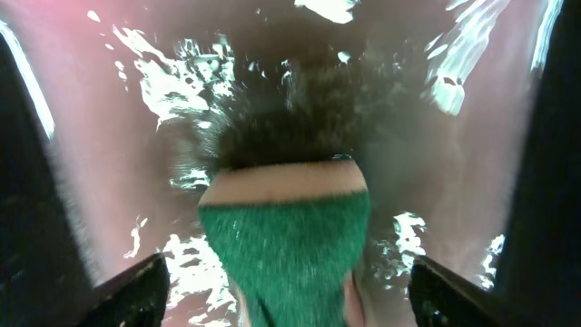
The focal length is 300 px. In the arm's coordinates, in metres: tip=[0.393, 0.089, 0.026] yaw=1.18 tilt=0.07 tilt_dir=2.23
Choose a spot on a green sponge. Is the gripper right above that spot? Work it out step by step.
Green sponge: pixel (286, 250)
Where the gripper would land: (287, 270)
Error right in the picture ≈ 0.000 m
Error up in the picture ≈ 0.011 m
Picture right, in the arm's axes = (cos(yaw), sin(yaw)) = (cos(1.18), sin(1.18)) = (0.381, 0.925)
Picture up, in the arm's axes = (-sin(yaw), cos(yaw)) = (-0.925, 0.381)
Move = error right * picture right + error up * picture up = 0.000 * (0.381, 0.925) + 0.011 * (-0.925, 0.381) = (-0.010, 0.004) m
New position = tip + move = (0.393, 0.089) + (-0.010, 0.004) = (0.383, 0.093) m
Length of the move = sqrt((-0.010)^2 + 0.004^2) = 0.011 m
Lined up (within 0.02 m)? 0.011 < 0.02, so yes
